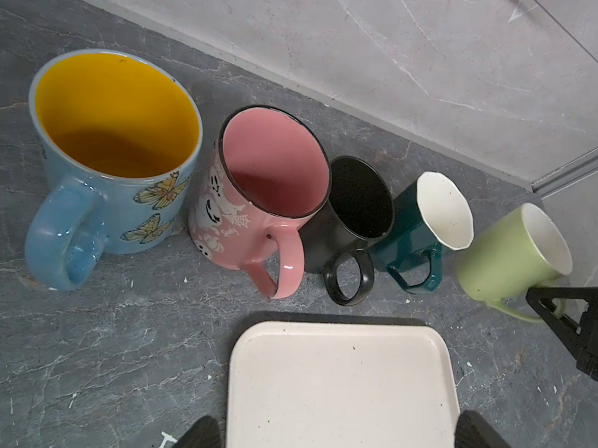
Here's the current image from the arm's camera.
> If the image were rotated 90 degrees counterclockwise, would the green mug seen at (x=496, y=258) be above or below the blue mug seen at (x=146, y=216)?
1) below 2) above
2)
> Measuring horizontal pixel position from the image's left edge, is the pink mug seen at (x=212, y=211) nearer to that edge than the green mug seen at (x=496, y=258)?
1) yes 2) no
1)
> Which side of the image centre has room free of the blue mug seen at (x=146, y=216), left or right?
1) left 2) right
2)
